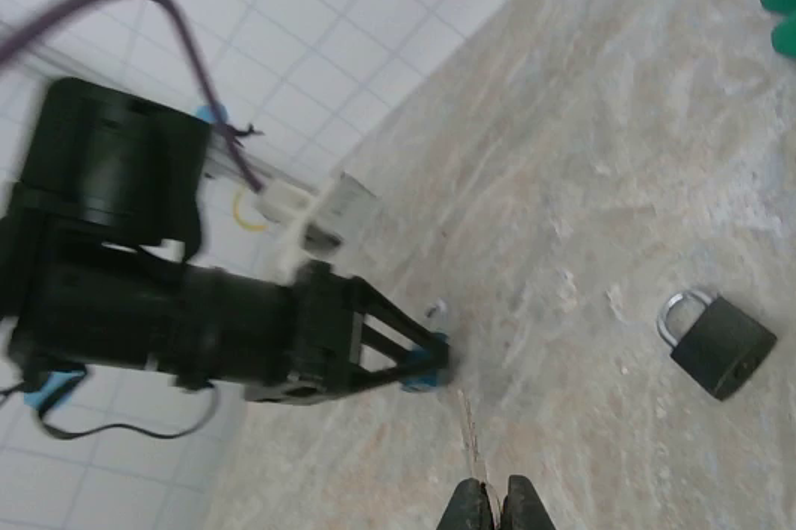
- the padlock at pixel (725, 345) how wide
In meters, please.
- about 0.03 meters
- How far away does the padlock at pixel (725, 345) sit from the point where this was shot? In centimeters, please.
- about 22 centimeters
